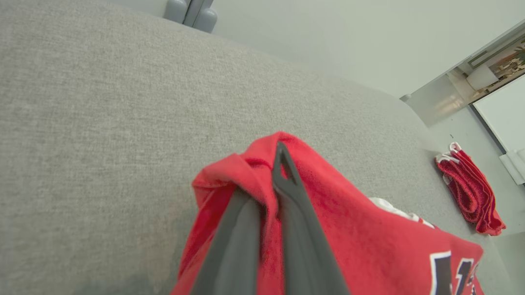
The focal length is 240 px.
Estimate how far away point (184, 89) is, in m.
0.201
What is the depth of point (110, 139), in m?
0.146
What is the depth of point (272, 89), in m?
0.275
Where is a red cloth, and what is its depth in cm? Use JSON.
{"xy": [464, 178], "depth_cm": 39.4}
